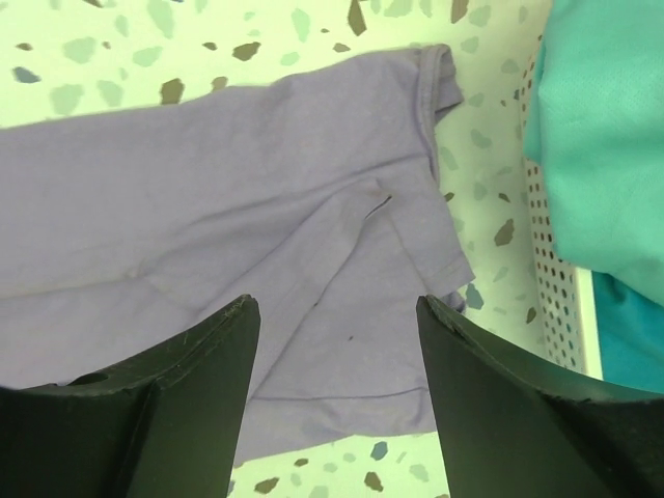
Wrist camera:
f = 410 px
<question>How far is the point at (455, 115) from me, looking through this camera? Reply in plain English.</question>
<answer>The point at (455, 115) appears at a camera distance of 29.1 centimetres.</answer>
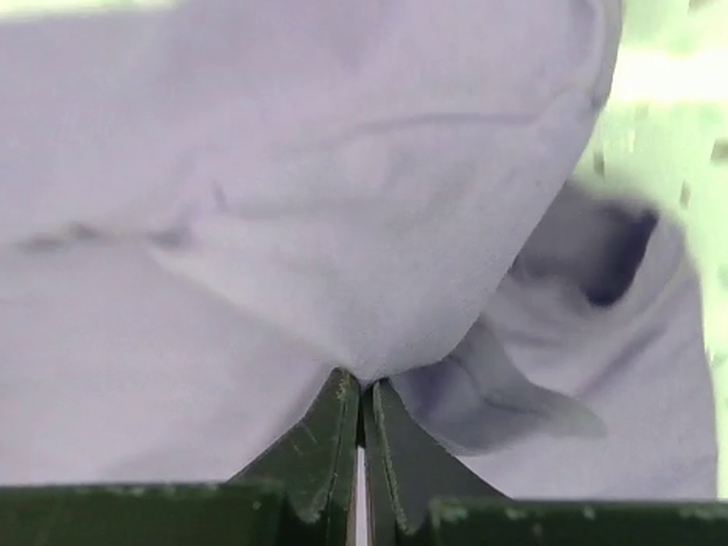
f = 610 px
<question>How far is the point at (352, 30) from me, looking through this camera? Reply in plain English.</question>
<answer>The point at (352, 30) appears at a camera distance of 24.3 centimetres.</answer>
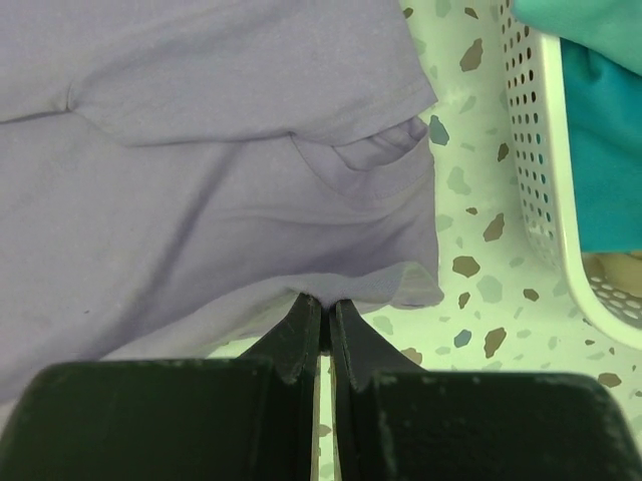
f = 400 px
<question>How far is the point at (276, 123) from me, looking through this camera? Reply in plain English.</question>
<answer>The point at (276, 123) appears at a camera distance of 26.3 centimetres.</answer>
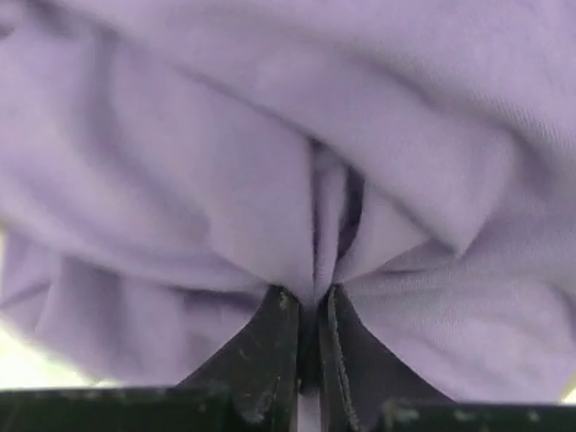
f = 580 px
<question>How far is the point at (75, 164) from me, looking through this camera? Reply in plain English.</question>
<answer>The point at (75, 164) appears at a camera distance of 15.2 centimetres.</answer>
